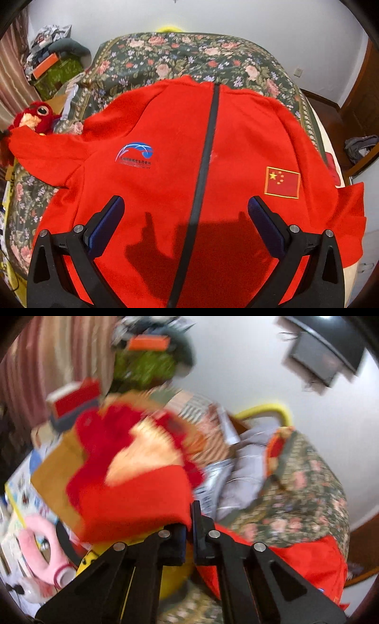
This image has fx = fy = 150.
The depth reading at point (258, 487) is 31.0 cm.
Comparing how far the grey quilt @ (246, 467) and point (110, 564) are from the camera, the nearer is point (110, 564).
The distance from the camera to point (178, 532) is 8.5 cm.
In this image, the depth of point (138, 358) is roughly 72.5 cm.
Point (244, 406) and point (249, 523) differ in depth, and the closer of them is point (249, 523).
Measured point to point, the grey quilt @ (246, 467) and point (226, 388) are 98.7 cm apart.
